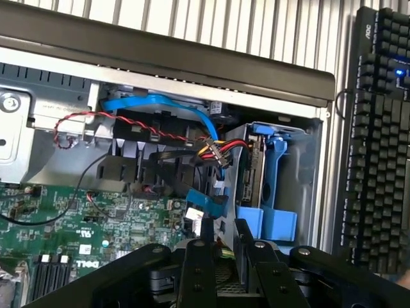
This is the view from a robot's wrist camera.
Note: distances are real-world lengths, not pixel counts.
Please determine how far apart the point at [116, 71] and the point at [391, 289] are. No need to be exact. around 198 mm
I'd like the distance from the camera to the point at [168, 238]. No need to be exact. around 342 mm
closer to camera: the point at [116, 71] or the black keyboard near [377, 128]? the point at [116, 71]
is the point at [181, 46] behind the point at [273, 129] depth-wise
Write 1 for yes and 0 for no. 0
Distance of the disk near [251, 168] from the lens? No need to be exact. around 220 mm
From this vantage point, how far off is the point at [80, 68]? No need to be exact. around 185 mm
